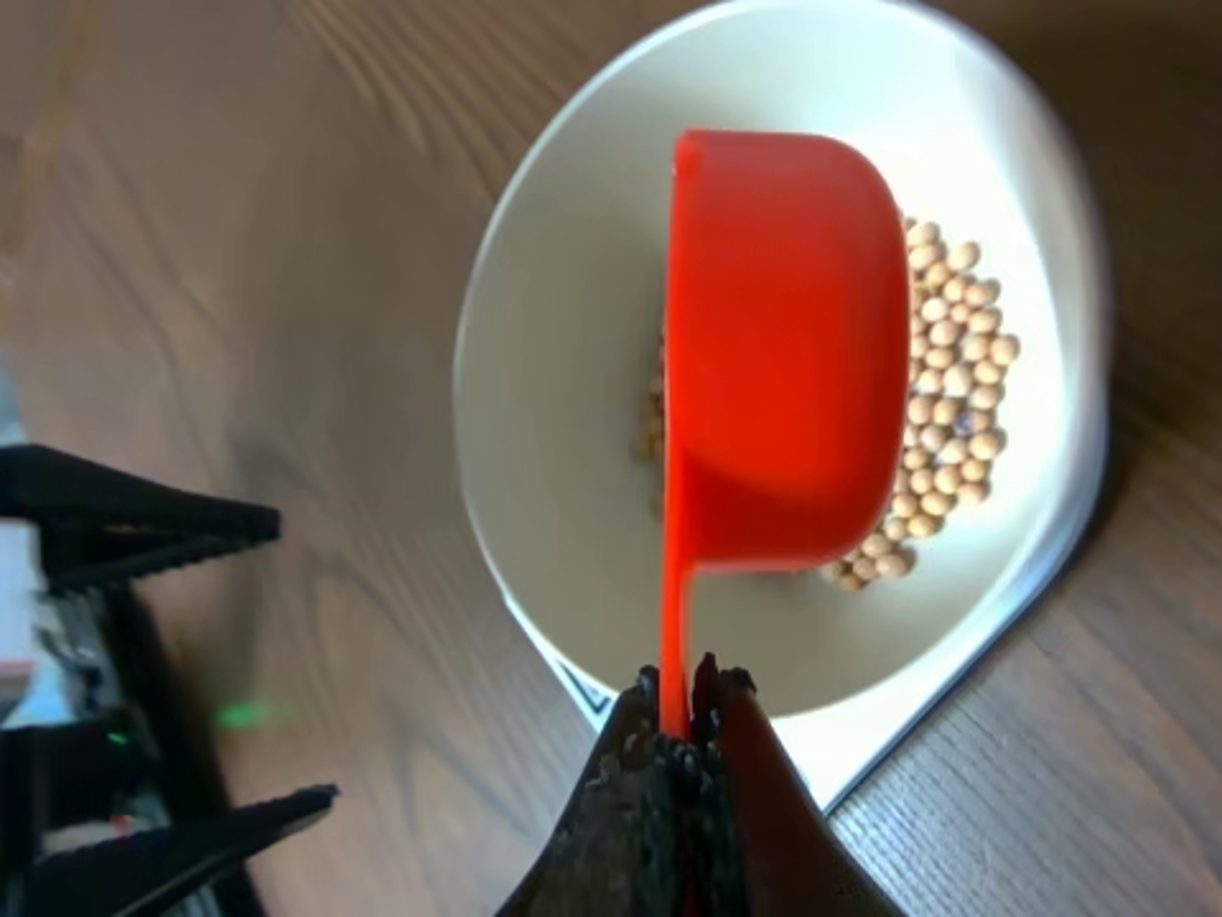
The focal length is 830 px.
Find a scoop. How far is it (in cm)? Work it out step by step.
Location: (785, 284)
Endpoints: (666, 433), (900, 437)
Apparent span = √((900 − 666)² + (437 − 433)²) = 234 px
Actual span ≈ 2.7 cm
Distance from the camera = focal length × actual span ÷ apparent span = 830 × 2.7 ÷ 234 = 9.6 cm
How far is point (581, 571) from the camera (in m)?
0.233
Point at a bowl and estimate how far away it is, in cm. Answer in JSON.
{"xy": [869, 75], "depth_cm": 18.8}
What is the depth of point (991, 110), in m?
0.159
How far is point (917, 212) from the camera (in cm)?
22.6
